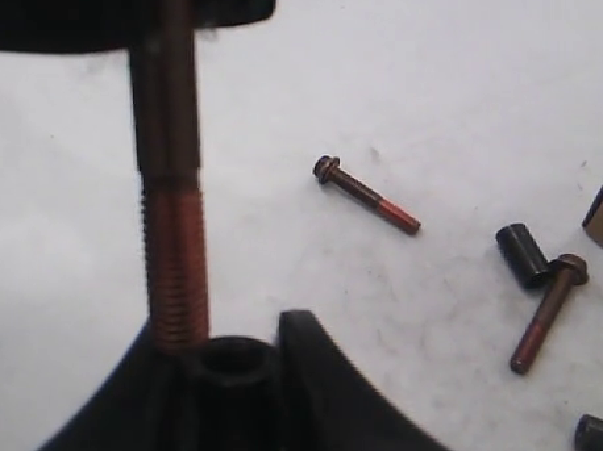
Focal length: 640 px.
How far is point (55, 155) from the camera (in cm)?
45.5
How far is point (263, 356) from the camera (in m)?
0.111
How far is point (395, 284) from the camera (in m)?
0.371
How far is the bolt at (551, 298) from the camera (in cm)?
35.8
